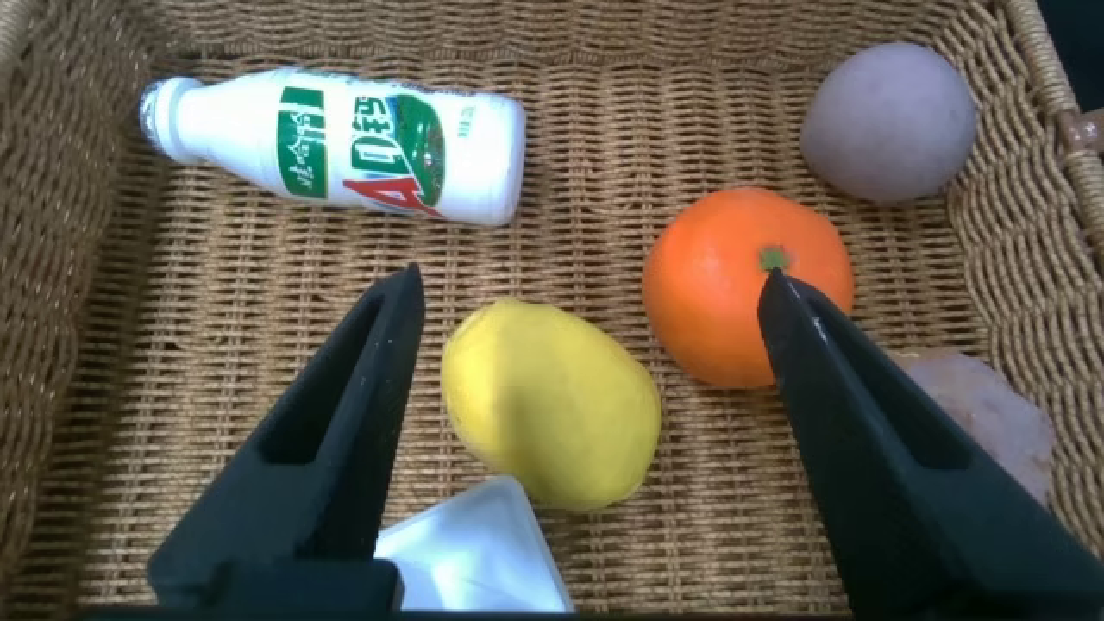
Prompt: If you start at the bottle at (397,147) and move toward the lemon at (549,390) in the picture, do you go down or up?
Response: down

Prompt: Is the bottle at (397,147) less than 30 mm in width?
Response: No.

